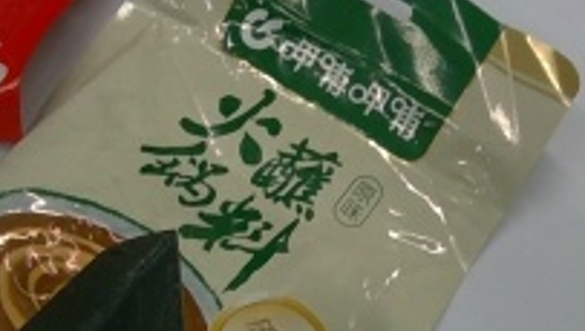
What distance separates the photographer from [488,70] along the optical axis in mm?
175

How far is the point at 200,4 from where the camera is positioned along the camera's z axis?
196 mm

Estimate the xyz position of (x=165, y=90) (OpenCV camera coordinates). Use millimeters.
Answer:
(-35, -20, 181)

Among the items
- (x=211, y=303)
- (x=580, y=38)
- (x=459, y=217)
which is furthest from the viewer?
(x=580, y=38)

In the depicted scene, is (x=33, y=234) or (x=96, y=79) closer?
(x=33, y=234)

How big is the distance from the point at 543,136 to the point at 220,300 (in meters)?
0.097

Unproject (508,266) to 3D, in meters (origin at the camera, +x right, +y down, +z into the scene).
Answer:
(0.059, 0.028, 0.165)

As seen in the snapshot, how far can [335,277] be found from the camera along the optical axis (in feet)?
0.511

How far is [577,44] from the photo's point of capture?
218mm

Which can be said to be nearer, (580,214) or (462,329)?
(462,329)

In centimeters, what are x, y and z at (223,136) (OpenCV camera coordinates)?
(-1.8, -0.7, 17.5)

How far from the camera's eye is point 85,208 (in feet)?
0.488

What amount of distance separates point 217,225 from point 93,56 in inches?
2.73

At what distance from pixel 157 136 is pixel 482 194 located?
90mm

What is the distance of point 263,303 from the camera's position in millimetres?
145

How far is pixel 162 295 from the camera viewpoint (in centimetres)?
9.0

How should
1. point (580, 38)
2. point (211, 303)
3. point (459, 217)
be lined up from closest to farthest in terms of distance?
1. point (211, 303)
2. point (459, 217)
3. point (580, 38)

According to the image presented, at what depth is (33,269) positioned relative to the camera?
0.451ft

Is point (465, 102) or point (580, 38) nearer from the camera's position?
point (465, 102)

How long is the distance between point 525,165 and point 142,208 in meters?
0.102

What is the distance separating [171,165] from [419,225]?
0.068 m

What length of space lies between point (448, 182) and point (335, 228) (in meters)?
0.036

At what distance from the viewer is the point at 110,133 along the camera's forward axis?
166 millimetres
